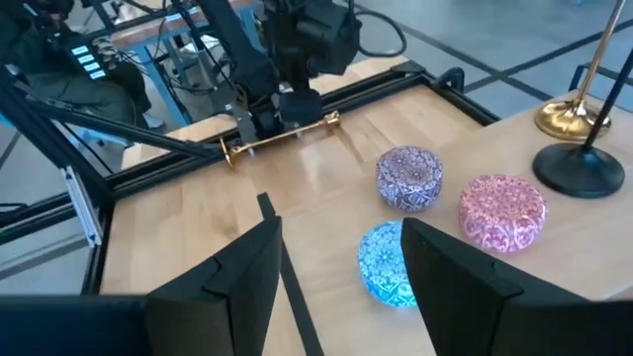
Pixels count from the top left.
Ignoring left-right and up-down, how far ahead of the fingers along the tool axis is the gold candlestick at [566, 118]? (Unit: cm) 24.4
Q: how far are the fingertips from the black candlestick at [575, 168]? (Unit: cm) 28.8
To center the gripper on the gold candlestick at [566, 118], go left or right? right
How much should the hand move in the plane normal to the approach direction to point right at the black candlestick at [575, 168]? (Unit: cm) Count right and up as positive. 22.5, -3.9
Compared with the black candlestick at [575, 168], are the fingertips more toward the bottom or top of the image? bottom
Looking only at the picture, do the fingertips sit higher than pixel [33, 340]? yes
